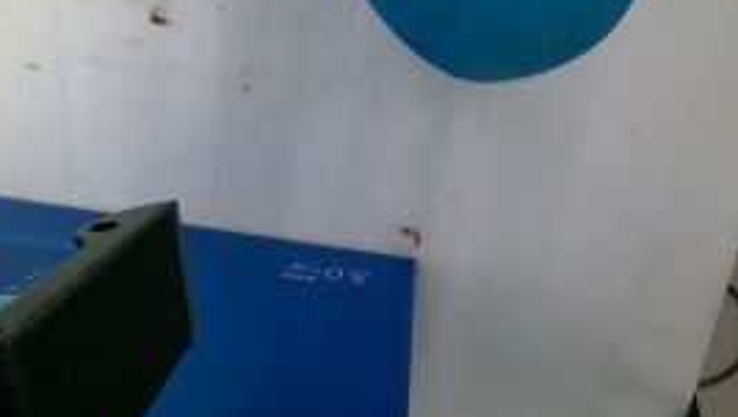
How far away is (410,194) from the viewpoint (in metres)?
0.260

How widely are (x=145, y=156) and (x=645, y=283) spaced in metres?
0.228

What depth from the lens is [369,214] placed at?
0.264 metres

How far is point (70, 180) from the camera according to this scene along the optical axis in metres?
0.273

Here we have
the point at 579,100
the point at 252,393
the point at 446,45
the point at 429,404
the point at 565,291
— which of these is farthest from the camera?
the point at 429,404

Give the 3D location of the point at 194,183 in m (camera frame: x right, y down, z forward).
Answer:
(-0.075, -0.011, 0.268)

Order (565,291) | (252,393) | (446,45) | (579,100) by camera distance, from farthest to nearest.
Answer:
1. (565,291)
2. (579,100)
3. (252,393)
4. (446,45)

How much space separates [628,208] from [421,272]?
9.5cm

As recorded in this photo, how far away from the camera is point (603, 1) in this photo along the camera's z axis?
0.088 m

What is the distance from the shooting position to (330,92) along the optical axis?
0.251m

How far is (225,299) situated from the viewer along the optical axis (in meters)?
0.217

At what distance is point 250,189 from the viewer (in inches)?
10.47

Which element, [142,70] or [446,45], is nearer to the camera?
[446,45]

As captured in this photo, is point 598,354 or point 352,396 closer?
point 352,396

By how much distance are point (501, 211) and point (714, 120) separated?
97mm

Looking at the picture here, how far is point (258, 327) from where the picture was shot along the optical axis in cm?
20.3

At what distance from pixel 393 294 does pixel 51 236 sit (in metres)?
0.134

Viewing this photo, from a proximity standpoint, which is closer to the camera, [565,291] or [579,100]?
[579,100]

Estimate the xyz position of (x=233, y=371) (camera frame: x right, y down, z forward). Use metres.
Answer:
(-0.039, 0.048, 0.180)

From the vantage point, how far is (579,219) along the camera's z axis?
25.6cm

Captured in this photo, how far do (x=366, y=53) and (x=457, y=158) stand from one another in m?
0.058

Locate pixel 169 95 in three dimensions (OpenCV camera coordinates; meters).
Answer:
(-0.082, -0.047, 0.258)

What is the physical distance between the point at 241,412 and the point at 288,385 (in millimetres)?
17
